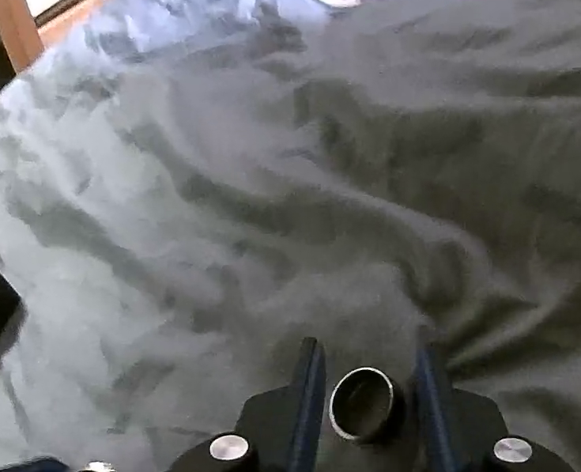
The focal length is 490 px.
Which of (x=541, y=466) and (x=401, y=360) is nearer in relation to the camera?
(x=541, y=466)

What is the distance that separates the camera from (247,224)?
0.652 feet

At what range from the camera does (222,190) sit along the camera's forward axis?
0.211 m

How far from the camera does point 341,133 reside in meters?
0.207

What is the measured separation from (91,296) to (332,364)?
13.1 centimetres

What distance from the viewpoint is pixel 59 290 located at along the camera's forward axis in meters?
0.233

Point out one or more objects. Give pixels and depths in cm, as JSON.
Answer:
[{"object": "wrinkled grey cotton duvet", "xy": [571, 171], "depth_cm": 13.2}]

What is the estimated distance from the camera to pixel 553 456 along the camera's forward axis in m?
0.069

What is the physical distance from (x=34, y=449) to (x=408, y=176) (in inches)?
7.28

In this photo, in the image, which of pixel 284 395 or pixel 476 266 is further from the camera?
pixel 476 266

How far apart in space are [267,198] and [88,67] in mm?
270

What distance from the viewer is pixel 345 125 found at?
0.675ft

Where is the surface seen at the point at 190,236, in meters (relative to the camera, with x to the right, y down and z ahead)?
(-0.043, 0.000, 0.210)

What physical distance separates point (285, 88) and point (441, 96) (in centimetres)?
10.1

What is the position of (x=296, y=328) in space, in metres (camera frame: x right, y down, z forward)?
(0.002, 0.030, 0.156)

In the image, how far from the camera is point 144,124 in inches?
11.40

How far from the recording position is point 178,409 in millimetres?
156

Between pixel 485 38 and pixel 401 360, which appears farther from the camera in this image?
pixel 485 38
